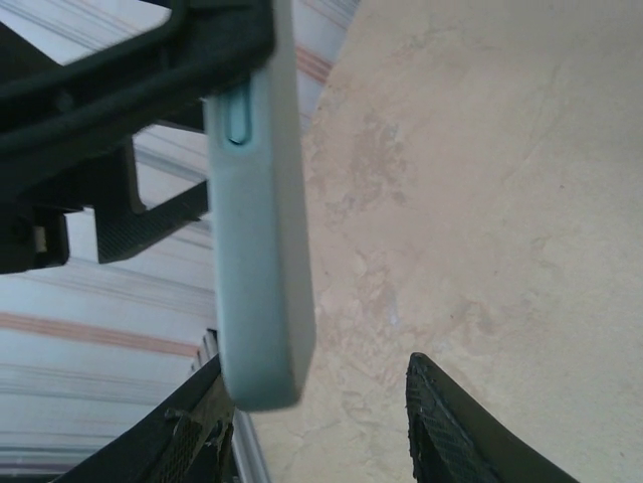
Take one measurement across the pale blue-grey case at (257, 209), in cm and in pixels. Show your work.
Physical size ≈ 5.0 cm
Opposite edges: (248, 80), (272, 410)
Size in pixels = √((272 - 248)² + (410 - 80)²) = 331 px
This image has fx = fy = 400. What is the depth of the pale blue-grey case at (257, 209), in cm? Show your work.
Distance = focal length · physical size / size in pixels = 400 · 5.0 / 331 = 6.0 cm
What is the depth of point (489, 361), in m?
0.23
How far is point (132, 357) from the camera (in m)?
0.67
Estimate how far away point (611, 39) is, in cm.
22.2
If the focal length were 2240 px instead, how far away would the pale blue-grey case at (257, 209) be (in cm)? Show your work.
Distance = focal length · physical size / size in pixels = 2240 · 5.0 / 331 = 33.8 cm
